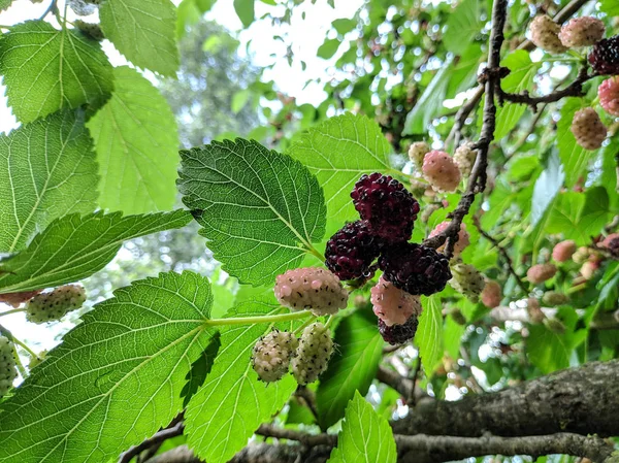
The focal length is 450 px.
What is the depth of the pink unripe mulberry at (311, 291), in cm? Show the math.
Opposite edges: (273, 292), (348, 292)
Real span ≈ 2.2 cm
Span in pixels = 348 - 273 = 75 px
Depth = focal length · real span / span in pixels = 450 · 2.2 / 75 = 13.2 cm
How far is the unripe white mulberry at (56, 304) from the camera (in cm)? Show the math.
Opposite edges: (26, 315), (86, 294)
Real span ≈ 2.3 cm
Span in pixels = √((86 - 26)² + (315 - 294)²) = 64 px
Depth = focal length · real span / span in pixels = 450 · 2.3 / 64 = 16.2 cm
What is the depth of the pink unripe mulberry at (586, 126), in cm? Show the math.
Opposite edges: (576, 111), (600, 147)
Real span ≈ 2.3 cm
Span in pixels = √((600 - 576)² + (147 - 111)²) = 43 px
Depth = focal length · real span / span in pixels = 450 · 2.3 / 43 = 24.1 cm
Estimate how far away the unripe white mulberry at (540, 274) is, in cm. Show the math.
Opposite edges: (526, 276), (556, 268)
Real span ≈ 2.3 cm
Span in pixels = √((556 - 526)² + (276 - 268)²) = 31 px
Depth = focal length · real span / span in pixels = 450 · 2.3 / 31 = 33.4 cm
